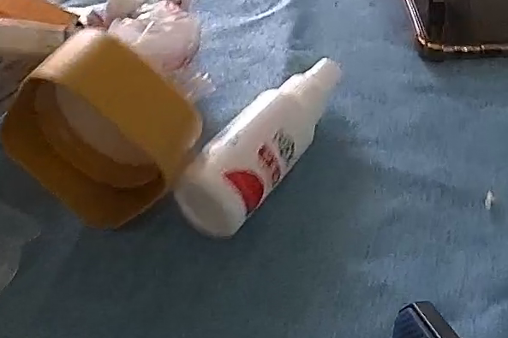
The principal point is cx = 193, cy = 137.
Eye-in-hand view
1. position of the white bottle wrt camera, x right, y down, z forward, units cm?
(2.7, 0.0, 19.4)
